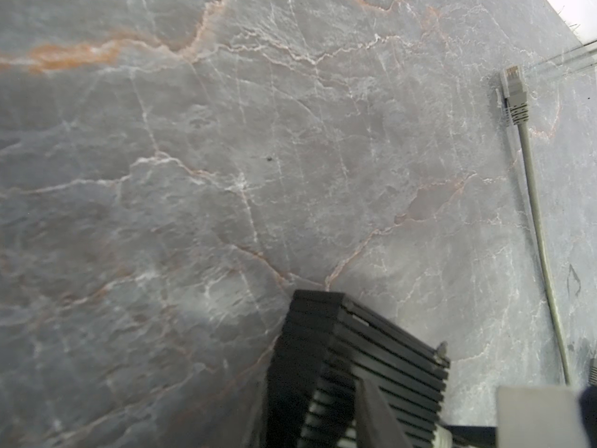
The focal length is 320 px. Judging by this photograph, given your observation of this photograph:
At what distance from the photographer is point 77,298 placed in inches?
3.19

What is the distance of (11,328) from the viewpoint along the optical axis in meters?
0.074

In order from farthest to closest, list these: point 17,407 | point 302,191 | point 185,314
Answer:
point 302,191, point 185,314, point 17,407

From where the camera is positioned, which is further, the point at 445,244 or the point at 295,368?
the point at 445,244

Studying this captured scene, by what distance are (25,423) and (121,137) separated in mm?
68

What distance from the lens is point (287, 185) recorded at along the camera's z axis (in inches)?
4.76

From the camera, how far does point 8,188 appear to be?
75 millimetres

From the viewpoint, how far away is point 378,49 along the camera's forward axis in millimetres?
160

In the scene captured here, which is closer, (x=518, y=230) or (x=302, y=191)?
(x=302, y=191)

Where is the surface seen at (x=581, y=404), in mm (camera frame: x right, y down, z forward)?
(58, 35, 65)

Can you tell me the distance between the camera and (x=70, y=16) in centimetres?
8.4

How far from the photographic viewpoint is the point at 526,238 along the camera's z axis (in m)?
0.259

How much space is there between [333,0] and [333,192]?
83mm

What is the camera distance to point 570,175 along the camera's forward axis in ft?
1.155

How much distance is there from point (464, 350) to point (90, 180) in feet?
0.662

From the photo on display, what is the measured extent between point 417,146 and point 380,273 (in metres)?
0.073

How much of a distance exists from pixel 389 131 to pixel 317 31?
0.056 metres

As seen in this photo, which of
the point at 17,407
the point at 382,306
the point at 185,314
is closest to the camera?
the point at 17,407

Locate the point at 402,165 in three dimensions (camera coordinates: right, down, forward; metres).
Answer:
(0.054, -0.029, 0.165)

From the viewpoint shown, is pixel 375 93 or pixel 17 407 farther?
pixel 375 93

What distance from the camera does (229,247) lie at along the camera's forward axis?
106mm

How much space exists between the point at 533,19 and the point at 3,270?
17.26 inches

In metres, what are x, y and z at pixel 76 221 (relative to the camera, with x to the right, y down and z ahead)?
(-0.056, -0.001, 0.082)
